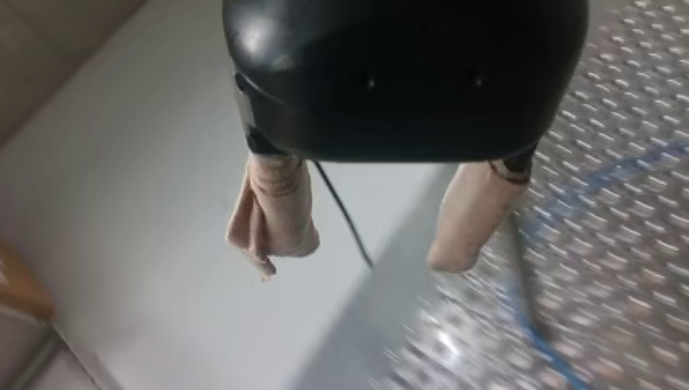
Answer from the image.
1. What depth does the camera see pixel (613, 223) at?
311 millimetres
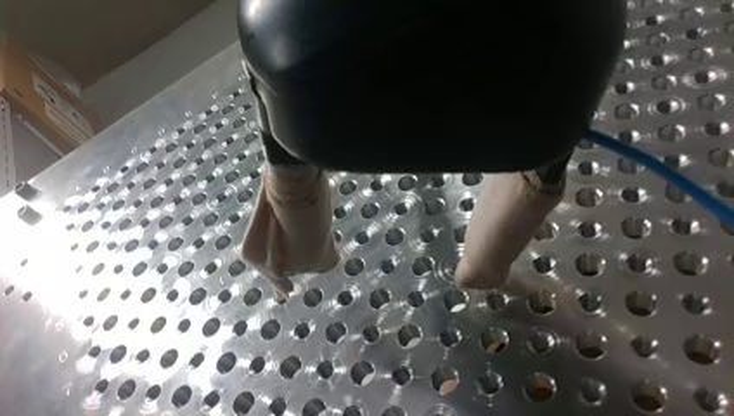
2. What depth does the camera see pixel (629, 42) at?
232 millimetres
